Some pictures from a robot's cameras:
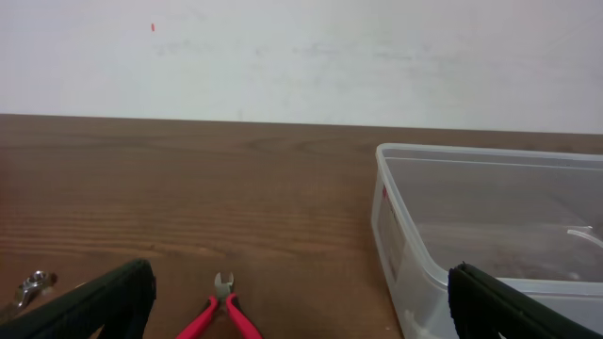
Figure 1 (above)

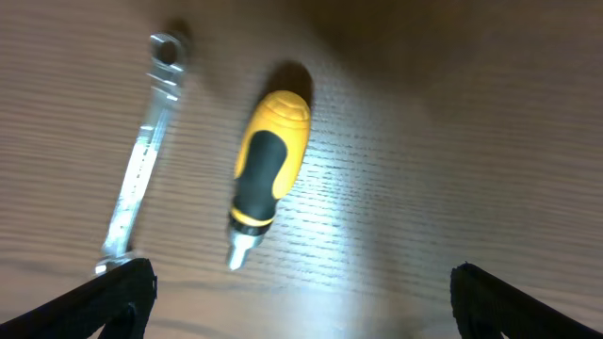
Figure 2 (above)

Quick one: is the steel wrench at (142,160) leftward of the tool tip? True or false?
true
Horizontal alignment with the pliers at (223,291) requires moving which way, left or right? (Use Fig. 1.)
left
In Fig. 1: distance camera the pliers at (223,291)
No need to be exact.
0.28 m
